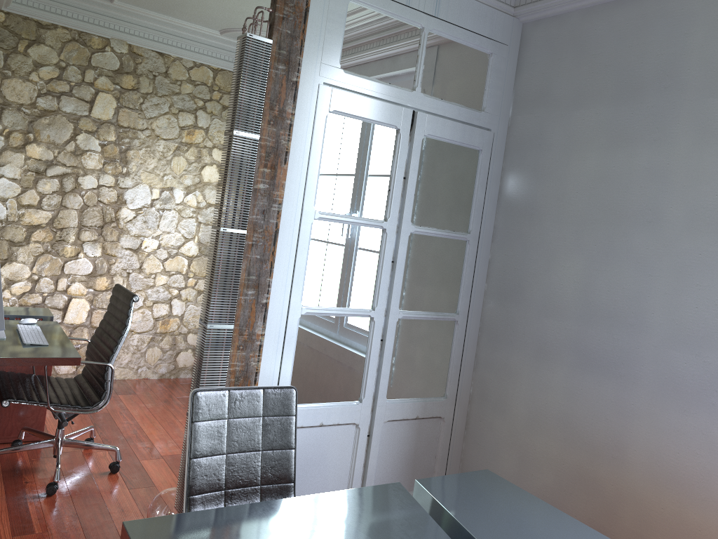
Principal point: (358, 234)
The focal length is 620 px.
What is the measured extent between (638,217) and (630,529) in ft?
4.27

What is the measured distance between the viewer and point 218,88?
18.1ft

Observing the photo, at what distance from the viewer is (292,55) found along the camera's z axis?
263cm

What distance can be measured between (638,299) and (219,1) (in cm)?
337

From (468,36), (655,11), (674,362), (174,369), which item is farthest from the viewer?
(174,369)

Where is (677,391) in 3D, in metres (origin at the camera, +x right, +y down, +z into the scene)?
(1.27, 0.62, 2.46)

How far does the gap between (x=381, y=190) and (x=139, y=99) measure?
3.05 meters

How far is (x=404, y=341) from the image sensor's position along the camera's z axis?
313 centimetres

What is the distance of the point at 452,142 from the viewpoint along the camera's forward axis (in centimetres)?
318

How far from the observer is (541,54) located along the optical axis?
3.23m

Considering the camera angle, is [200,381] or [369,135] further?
[369,135]

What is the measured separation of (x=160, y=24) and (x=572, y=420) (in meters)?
4.28

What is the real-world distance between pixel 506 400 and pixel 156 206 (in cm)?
344

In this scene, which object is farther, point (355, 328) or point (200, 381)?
point (355, 328)

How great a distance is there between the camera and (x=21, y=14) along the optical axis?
182 inches

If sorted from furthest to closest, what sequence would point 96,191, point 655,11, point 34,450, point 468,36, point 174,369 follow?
point 174,369 > point 96,191 > point 34,450 > point 468,36 > point 655,11

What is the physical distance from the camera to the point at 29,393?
324 centimetres

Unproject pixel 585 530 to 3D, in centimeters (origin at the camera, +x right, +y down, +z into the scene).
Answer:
(77, 100, 211)

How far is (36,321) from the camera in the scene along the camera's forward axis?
12.3ft

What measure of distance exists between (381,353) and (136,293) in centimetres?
298

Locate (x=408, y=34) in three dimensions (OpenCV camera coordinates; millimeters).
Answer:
(328, -1333, 4126)

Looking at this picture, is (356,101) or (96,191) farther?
(96,191)

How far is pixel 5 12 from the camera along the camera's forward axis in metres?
4.59
